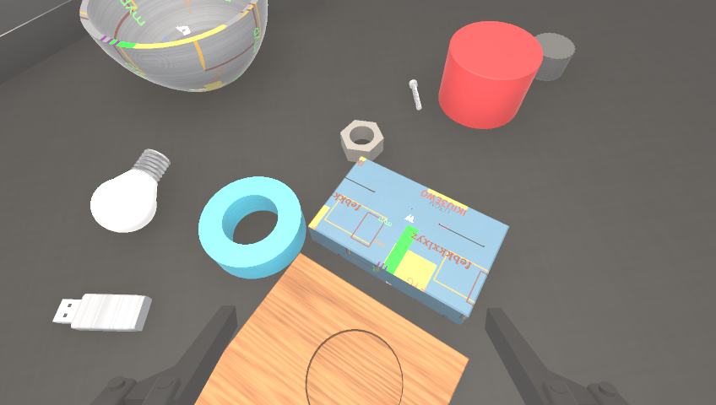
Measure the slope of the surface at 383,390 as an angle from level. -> 0 deg.
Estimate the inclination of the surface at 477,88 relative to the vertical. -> 0 deg.
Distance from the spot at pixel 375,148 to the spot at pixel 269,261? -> 3.9 inches.
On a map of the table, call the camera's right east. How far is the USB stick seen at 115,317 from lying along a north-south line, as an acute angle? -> 85 deg.
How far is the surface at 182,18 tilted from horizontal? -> 56 deg.
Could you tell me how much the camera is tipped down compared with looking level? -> 60 deg.
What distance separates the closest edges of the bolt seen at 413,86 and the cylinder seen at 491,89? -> 0.6 inches.
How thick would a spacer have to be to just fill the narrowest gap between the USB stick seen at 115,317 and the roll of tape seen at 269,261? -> 1.5 inches.
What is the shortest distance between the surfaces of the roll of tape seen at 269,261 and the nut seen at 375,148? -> 1.9 inches.
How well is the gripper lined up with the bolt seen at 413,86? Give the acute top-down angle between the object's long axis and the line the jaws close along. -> 84 deg.
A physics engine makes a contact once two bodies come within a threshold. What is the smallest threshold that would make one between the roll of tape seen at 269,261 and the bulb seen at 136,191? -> 1.3 inches.
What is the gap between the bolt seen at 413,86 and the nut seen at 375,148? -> 1.5 inches.
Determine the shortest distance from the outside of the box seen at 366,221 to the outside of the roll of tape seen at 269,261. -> 0.2 inches.
